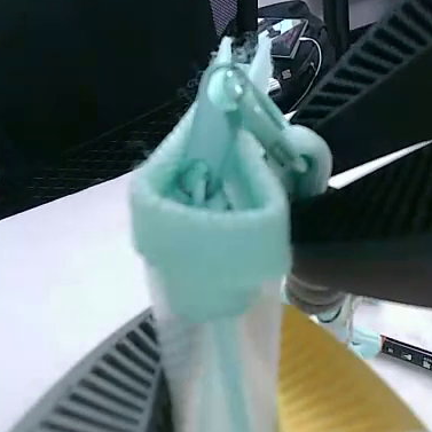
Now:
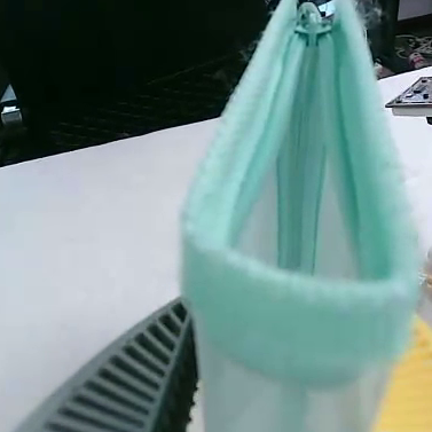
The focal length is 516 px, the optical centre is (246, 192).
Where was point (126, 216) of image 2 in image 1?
[108, 258]
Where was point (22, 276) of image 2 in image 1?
[17, 329]
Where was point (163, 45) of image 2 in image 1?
[125, 89]
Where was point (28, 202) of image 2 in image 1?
[14, 258]
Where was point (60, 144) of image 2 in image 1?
[37, 197]
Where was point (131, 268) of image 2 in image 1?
[118, 307]
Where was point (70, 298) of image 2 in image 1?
[65, 343]
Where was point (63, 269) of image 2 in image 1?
[55, 317]
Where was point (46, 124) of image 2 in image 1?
[21, 179]
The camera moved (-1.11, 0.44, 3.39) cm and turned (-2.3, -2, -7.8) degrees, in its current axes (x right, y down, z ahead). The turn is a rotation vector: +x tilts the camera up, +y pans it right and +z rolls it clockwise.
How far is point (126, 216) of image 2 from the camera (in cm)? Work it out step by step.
In image 1: (108, 258)
Lens distortion: small
With the camera's turn undone = (108, 258) rotated by (2.3, 2, 7.8) degrees = (121, 219)
Shift in x = 121 - 126 = -5 px, too small to triangulate
Depth by eye ≈ 40.4 cm
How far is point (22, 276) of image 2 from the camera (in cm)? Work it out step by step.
In image 1: (17, 329)
Lens distortion: small
With the camera's turn undone = (17, 329) rotated by (2.3, 2, 7.8) degrees = (25, 275)
Shift in x = 25 - 22 = 3 px, too small to triangulate
Depth by eye ≈ 36.8 cm
